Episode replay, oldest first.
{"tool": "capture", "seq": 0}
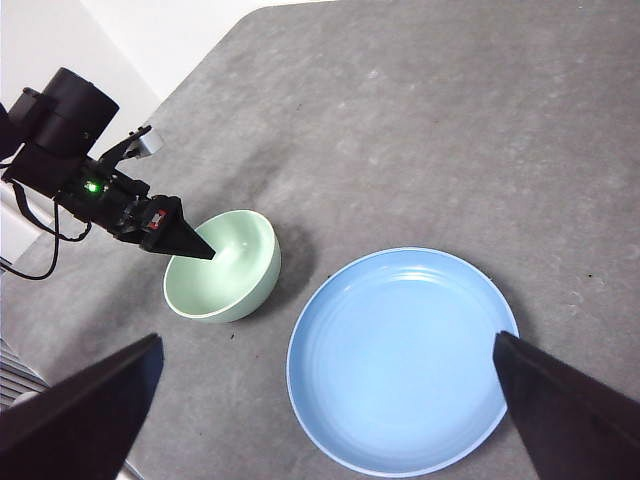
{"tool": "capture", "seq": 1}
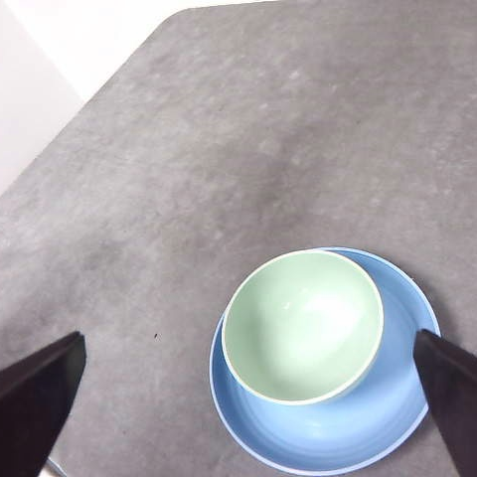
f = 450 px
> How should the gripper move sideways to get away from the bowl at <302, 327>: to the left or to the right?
left
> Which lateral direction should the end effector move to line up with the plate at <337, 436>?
right
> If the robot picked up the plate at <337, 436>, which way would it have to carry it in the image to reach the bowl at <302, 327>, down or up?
up
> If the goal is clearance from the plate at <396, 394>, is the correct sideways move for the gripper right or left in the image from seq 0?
left
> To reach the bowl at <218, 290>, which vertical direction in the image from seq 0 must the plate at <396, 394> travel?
up
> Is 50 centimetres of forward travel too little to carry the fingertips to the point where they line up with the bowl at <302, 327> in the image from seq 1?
nope
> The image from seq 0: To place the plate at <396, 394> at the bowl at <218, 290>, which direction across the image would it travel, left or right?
left
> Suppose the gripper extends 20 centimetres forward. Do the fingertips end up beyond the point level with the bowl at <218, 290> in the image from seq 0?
nope
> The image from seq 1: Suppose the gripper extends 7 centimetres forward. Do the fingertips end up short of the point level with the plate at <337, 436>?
yep
